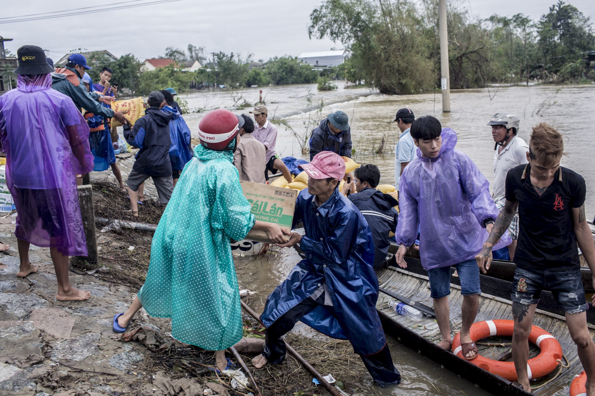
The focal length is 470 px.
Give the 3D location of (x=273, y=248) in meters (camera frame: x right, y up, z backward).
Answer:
(-0.37, -0.78, -7.19)

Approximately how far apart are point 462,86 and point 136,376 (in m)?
45.5

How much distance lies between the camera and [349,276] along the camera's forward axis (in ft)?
10.4

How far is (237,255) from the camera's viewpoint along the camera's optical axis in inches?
265

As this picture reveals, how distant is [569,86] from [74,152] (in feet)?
142

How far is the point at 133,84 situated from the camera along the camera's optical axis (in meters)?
41.2

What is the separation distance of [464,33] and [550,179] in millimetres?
43302

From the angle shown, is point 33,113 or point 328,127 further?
point 328,127

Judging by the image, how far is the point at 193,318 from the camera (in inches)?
112

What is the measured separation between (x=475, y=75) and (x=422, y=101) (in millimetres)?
14245

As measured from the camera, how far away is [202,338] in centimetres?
287

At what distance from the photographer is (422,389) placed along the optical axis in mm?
3704

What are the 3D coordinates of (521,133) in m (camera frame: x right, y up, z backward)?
(8.23, 2.36, -17.16)

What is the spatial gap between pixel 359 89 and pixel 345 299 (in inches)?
1909

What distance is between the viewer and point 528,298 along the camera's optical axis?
9.74 ft

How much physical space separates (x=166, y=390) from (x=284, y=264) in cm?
390

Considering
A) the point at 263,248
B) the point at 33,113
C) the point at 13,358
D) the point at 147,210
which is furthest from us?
the point at 147,210

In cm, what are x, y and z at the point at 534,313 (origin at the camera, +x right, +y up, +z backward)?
(155, -76, -306)

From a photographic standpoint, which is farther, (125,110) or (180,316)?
(125,110)

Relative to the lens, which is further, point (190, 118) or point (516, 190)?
point (190, 118)

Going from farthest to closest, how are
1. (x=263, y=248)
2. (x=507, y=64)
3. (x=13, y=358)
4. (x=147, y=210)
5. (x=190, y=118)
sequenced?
(x=507, y=64) > (x=190, y=118) > (x=147, y=210) > (x=263, y=248) > (x=13, y=358)

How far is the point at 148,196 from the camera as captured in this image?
8451 millimetres

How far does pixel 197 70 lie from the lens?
2344 inches
